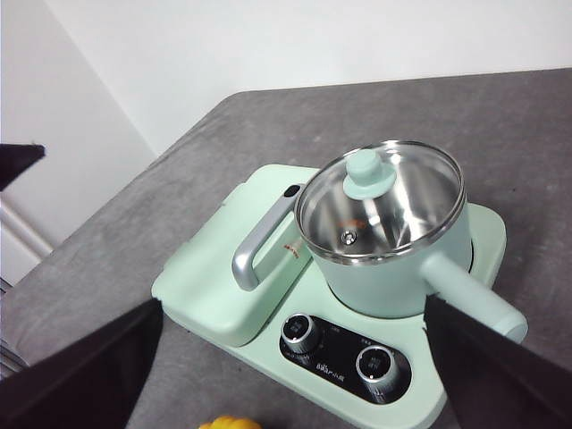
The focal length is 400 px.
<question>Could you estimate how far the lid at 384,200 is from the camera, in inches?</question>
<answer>14.6</answer>
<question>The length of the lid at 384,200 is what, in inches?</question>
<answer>6.1</answer>
